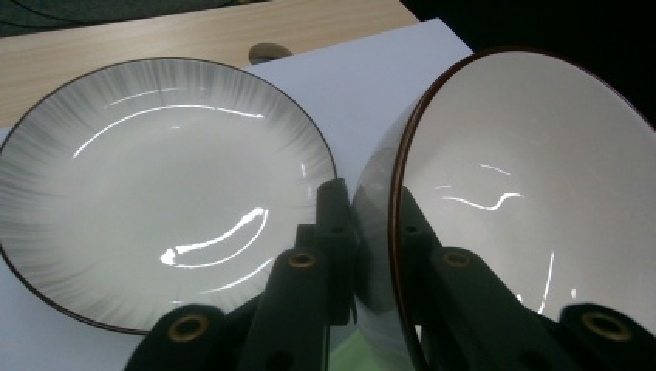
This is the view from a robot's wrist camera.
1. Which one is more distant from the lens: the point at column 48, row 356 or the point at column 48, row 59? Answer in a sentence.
My answer is the point at column 48, row 59.
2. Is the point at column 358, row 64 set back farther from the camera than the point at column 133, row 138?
Yes
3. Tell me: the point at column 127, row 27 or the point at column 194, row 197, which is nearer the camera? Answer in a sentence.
The point at column 194, row 197 is the nearer one.
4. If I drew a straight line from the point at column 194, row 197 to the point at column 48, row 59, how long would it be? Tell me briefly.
Around 177mm.
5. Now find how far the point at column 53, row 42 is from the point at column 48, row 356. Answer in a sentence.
They're about 243mm apart.
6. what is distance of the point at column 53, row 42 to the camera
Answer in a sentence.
The depth is 269mm.
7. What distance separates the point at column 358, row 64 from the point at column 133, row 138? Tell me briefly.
About 216mm apart.
